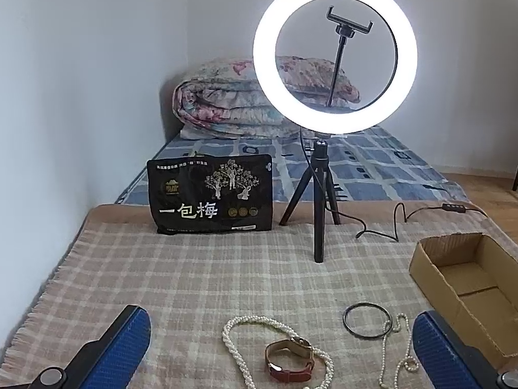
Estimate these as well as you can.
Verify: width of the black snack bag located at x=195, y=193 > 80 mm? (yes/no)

yes

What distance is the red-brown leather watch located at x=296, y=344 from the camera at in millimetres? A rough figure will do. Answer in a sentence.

Measured from the camera, the red-brown leather watch located at x=296, y=344 is 368 mm away.

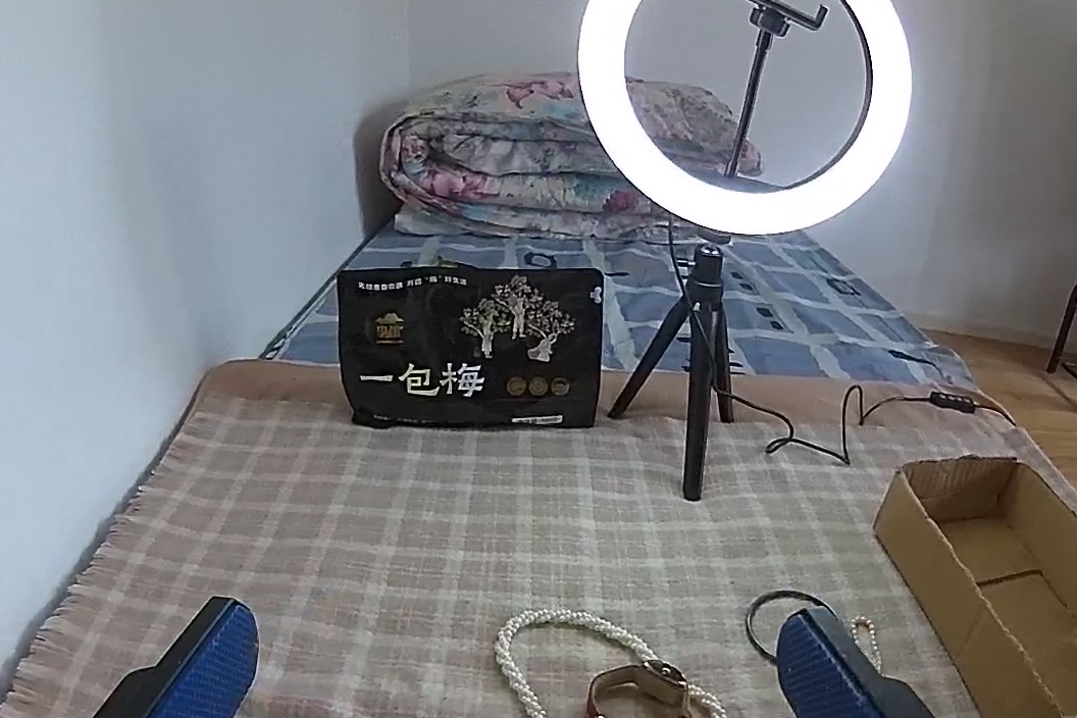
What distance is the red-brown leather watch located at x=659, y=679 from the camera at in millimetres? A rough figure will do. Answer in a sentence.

Measured from the camera, the red-brown leather watch located at x=659, y=679 is 334 mm away.

